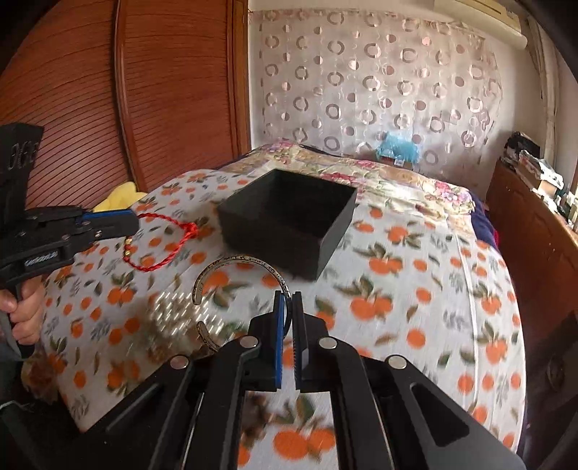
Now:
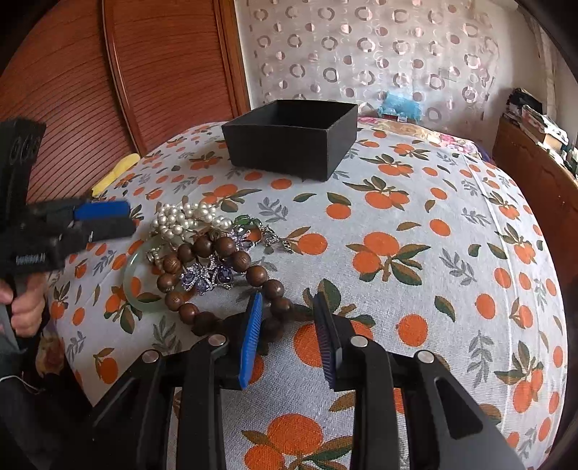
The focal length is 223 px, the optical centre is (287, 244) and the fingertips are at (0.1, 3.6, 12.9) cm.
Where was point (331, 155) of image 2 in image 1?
[323, 259]
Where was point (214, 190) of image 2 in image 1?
[206, 276]
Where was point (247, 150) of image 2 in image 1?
[240, 238]
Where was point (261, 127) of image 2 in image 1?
[255, 221]
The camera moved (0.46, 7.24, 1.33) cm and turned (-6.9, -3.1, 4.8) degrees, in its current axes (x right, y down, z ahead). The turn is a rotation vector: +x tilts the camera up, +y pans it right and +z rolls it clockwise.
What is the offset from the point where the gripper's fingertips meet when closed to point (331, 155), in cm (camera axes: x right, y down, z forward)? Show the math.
In image 1: (323, 259)
Lens distortion: too large to triangulate
Depth ≈ 20.7 cm
Right of the camera ≈ 4.4 cm
Down from the camera ≈ -8.8 cm
Offset = (right, down, depth) - fingertips = (4.4, -8.8, 20.7) - (0.1, 3.6, 12.9) = (4.3, -12.4, 7.8) cm
Between the fingers? no
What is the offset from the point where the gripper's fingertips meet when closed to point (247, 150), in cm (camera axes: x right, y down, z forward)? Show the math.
In image 1: (240, 238)
Lens distortion: too large to triangulate
Depth ≈ 23.5 cm
Right of the camera ≈ -4.6 cm
Down from the camera ≈ -10.6 cm
Offset = (right, down, depth) - fingertips = (-4.6, -10.6, 23.5) - (0.1, 3.6, 12.9) = (-4.7, -14.2, 10.6) cm
Between the fingers? no
